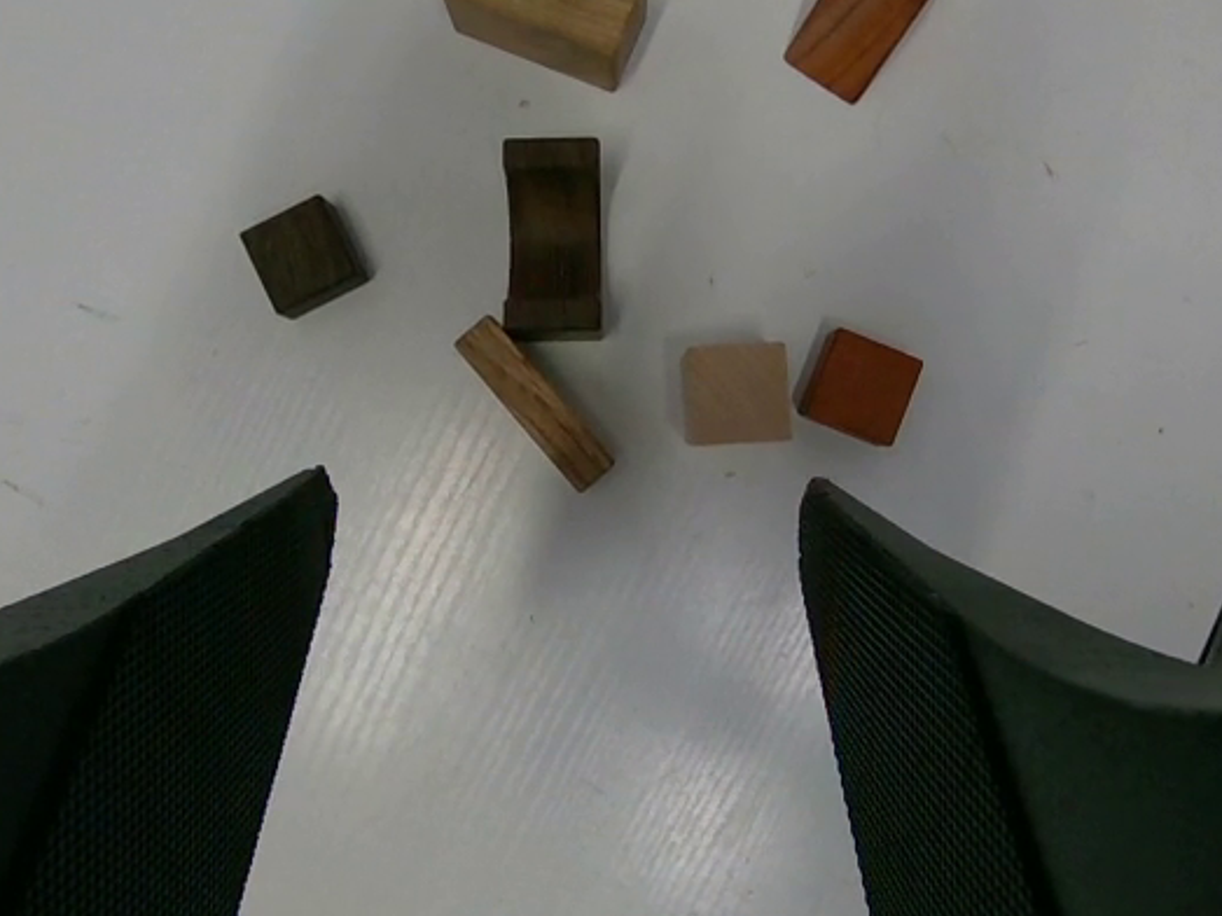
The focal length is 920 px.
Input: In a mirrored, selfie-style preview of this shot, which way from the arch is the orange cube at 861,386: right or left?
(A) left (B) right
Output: A
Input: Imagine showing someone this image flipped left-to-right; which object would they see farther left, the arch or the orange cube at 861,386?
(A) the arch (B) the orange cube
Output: B
